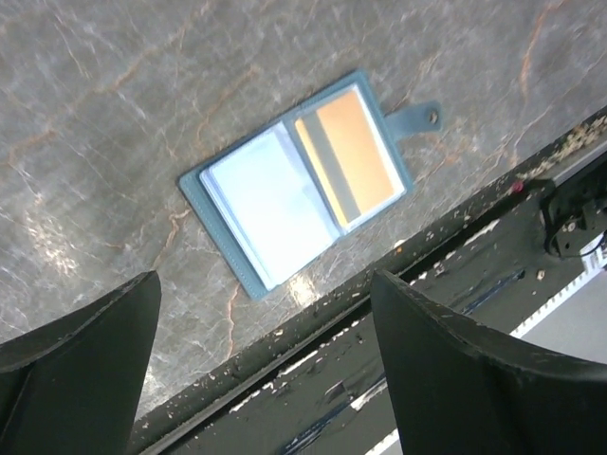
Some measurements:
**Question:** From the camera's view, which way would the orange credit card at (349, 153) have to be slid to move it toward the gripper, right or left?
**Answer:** Left

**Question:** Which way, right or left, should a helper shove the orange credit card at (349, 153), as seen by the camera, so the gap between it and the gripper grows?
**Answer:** Right

